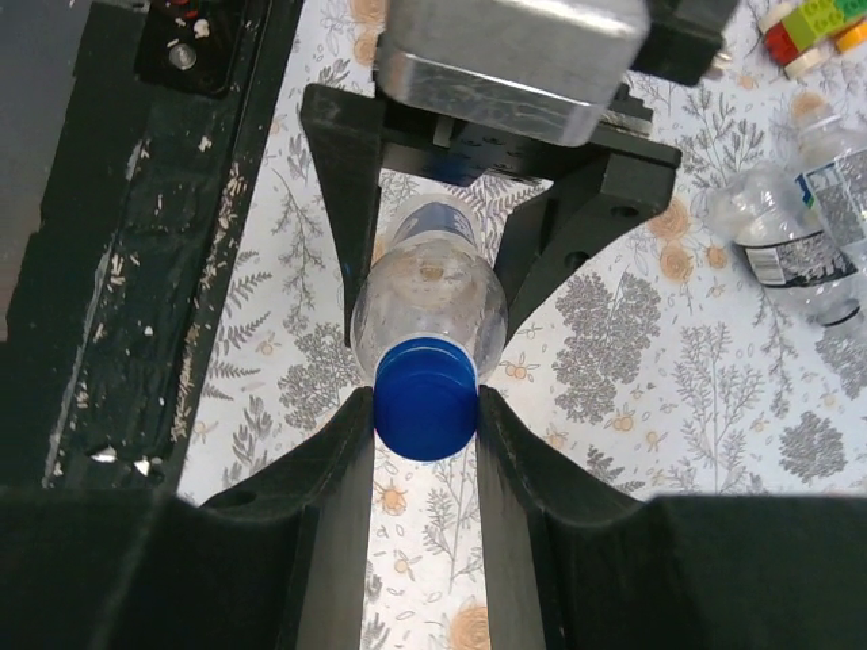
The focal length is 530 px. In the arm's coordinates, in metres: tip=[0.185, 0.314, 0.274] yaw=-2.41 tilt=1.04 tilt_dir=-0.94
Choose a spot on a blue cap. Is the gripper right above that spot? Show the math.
Blue cap: pixel (426, 392)
Where the gripper would land: (429, 399)
Error right in the picture: about -0.001 m
Error up in the picture: about 0.002 m
Picture right, in the arm's axes = (cos(yaw), sin(yaw)) = (cos(-2.41), sin(-2.41)) = (-0.744, -0.668)
Picture up, in the arm's axes = (-sin(yaw), cos(yaw)) = (0.668, -0.744)
Move = error right * picture right + error up * picture up = -0.001 * (-0.744, -0.668) + 0.002 * (0.668, -0.744) = (0.002, -0.001) m
New position = tip + move = (0.185, 0.314) + (0.002, -0.001) = (0.187, 0.313) m
Length of the move = sqrt(0.002^2 + (-0.001)^2) = 0.002 m
Lined up (within 0.02 m)? 0.002 < 0.02, so yes
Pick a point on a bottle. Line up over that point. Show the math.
Bottle: pixel (428, 314)
Where the gripper would land: (429, 399)
Error right in the picture: about 0.003 m
Error up in the picture: about 0.028 m
Picture right, in the arm's axes = (cos(yaw), sin(yaw)) = (cos(-2.41), sin(-2.41)) = (-0.744, -0.668)
Picture up, in the arm's axes = (-sin(yaw), cos(yaw)) = (0.668, -0.744)
Move = error right * picture right + error up * picture up = 0.003 * (-0.744, -0.668) + 0.028 * (0.668, -0.744) = (0.016, -0.023) m
New position = tip + move = (0.185, 0.314) + (0.016, -0.023) = (0.201, 0.291) m
Length of the move = sqrt(0.016^2 + (-0.023)^2) = 0.028 m
Lined up before the move (within 0.02 m)? 0.028 >= 0.02, so no
